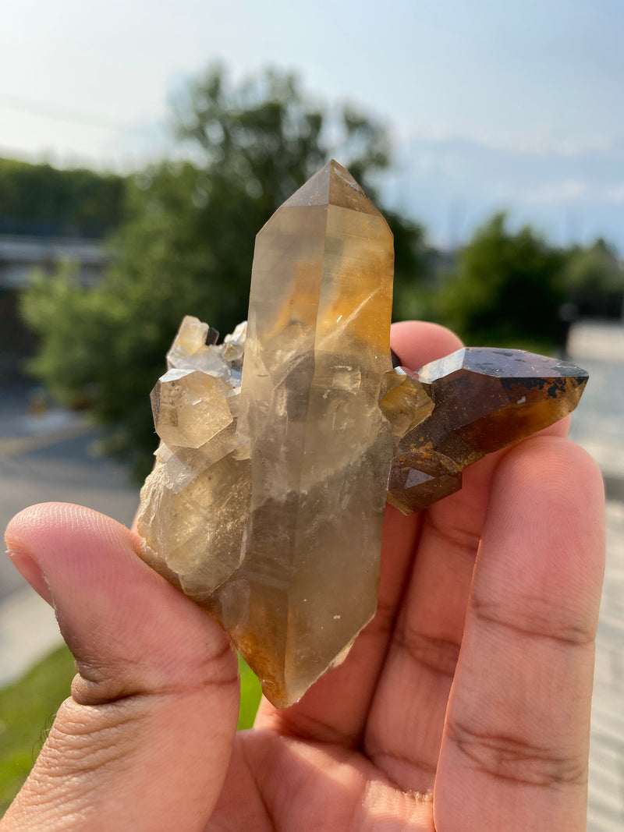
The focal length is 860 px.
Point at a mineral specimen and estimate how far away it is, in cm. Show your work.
Pixel: (317, 436)
Opposite edges: (238, 648), (388, 228)
Span in the image = sqrt((388 - 238)**2 + (648 - 228)**2) = 446 px
Physical span ~ 6.6 cm
Depth = focal length * physical span / span in the image = 860 * 6.6 / 446 = 12.7 cm
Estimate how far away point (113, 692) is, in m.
0.12
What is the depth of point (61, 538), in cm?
11.7
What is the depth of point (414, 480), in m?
0.13
